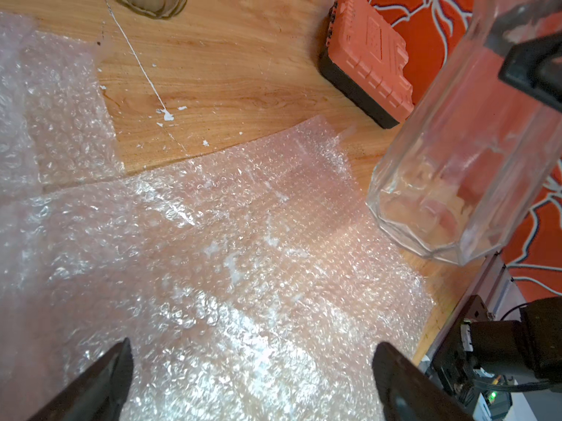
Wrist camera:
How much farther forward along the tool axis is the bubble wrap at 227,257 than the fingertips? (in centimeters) About 11.9 centimeters
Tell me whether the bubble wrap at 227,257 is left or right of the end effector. Left
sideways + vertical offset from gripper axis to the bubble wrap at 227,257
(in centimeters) Left: 2.4 centimeters, down: 4.4 centimeters
